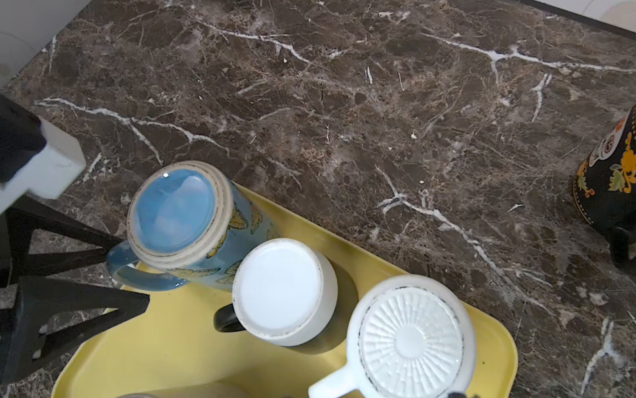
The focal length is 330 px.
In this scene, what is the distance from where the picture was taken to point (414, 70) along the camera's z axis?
417 mm

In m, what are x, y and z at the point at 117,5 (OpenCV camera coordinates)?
(-0.303, -0.280, 0.593)

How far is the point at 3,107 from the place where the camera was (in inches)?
7.51

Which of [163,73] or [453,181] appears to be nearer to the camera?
[453,181]

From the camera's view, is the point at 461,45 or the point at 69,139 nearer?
the point at 69,139

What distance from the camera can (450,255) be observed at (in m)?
0.32

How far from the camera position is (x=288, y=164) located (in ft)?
1.33

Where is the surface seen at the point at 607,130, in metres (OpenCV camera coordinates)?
(0.325, -0.073, 0.325)

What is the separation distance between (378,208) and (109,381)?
0.31 meters

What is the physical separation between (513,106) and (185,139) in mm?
407

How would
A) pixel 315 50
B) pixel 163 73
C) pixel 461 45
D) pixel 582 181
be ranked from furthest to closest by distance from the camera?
pixel 163 73
pixel 315 50
pixel 461 45
pixel 582 181

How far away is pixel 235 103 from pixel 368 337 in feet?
1.13

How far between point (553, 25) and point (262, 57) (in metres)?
0.39

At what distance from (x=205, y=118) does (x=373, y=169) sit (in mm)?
231

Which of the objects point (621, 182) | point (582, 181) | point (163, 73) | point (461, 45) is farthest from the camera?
point (163, 73)

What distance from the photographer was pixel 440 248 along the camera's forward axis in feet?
1.05

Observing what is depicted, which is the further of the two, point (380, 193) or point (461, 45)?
point (461, 45)

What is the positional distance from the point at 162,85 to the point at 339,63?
0.807 ft

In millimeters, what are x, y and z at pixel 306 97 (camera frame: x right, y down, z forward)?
(-11, -120, 438)

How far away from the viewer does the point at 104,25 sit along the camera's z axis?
0.58m

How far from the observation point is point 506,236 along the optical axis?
309mm

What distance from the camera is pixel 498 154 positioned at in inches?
13.60

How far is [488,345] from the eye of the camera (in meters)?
0.27
